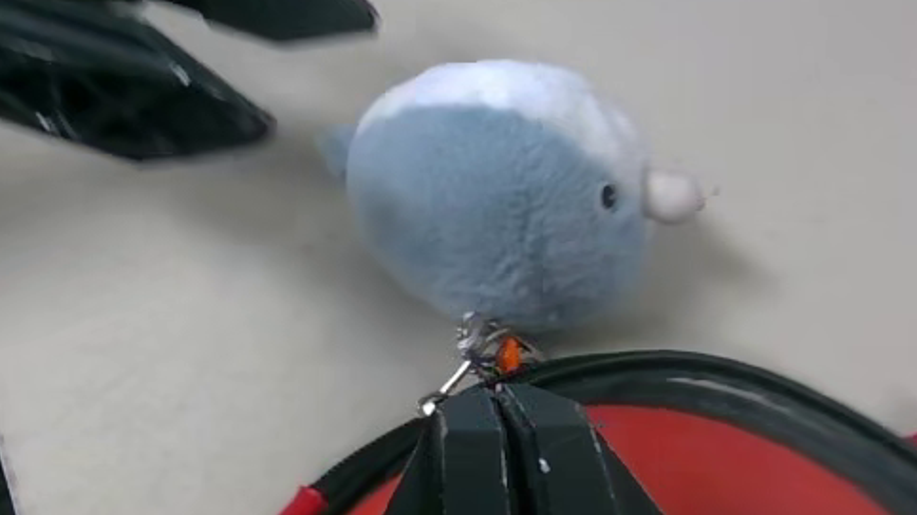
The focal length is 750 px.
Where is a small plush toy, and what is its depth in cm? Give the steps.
Location: (511, 204)
Endpoints: (399, 86), (616, 303)
Span in the image = sqrt((616 - 399)^2 + (303 - 86)^2) = 307 px
True span: about 7.6 cm
Distance = focal length * true span / span in the image = 750 * 7.6 / 307 = 18.6 cm
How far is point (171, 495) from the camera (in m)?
0.203
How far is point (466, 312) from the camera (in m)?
0.192
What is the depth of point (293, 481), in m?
0.200
